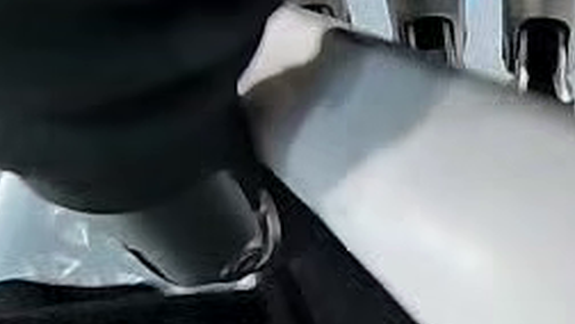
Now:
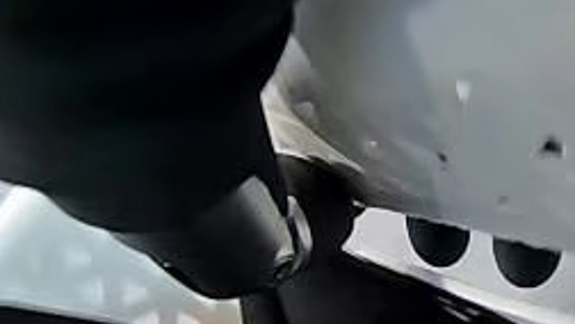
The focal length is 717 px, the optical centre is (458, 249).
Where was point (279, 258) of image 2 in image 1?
on the gripper
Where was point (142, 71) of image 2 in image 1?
on the gripper
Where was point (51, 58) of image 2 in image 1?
on the gripper
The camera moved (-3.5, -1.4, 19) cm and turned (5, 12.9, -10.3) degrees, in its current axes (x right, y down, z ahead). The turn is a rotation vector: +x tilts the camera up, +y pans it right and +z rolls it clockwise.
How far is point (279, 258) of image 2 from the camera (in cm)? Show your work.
In image 1: it moves with the camera, so can't triangulate
Depth by eye ≈ 11.4 cm
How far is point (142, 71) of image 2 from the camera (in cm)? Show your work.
In image 1: it moves with the camera, so can't triangulate
Depth by eye ≈ 7.1 cm
